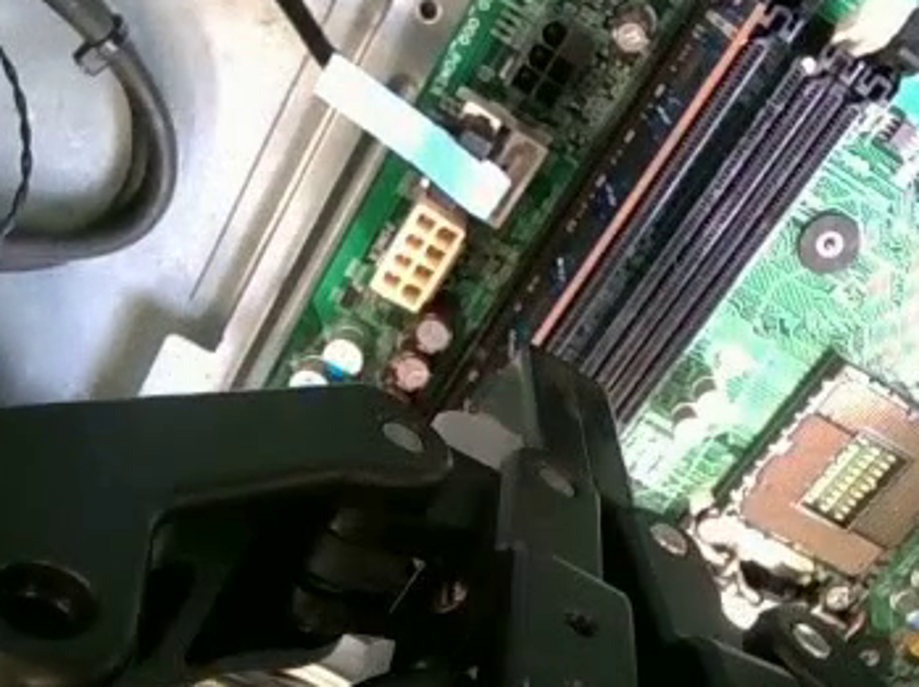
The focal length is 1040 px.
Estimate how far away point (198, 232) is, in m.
0.21
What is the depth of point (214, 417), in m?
0.10
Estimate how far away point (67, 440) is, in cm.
8.4
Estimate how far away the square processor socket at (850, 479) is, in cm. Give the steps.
Actual span: about 4.0 cm
Edge pixels: (800, 549), (907, 402)
Span in pixels = sqrt((907 - 800)^2 + (549 - 402)^2) = 182 px
Depth = focal length * actual span / span in pixels = 1040 * 4.0 / 182 = 22.9 cm
